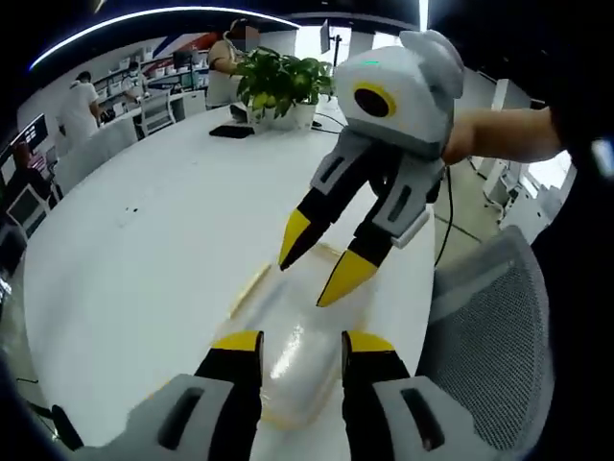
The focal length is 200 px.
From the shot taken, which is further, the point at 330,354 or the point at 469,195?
the point at 469,195

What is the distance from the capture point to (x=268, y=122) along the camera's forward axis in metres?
0.66

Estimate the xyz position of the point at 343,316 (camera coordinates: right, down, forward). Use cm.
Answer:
(5.0, 10.1, 24.2)

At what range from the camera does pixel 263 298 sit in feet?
0.81

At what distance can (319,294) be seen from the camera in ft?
0.85

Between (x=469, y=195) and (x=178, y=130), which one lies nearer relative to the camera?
(x=178, y=130)

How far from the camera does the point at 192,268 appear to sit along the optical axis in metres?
0.26

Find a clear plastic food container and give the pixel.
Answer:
[293, 355]

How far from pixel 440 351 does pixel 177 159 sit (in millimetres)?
753

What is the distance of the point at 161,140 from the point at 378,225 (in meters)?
0.90

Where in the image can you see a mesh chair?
(488,327)

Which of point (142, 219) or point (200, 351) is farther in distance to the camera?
point (142, 219)

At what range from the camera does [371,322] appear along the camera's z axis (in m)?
0.24

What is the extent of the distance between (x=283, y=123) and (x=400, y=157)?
2.112 feet

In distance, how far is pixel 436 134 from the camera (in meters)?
0.09

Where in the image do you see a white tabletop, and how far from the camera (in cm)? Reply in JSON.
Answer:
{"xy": [164, 240], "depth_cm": 29.0}

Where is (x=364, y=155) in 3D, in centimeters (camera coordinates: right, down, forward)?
(4.6, -6.3, 14.3)

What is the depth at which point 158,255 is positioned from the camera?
26.8cm

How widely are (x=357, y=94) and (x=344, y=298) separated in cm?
23.4

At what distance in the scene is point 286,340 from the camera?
21.4 cm
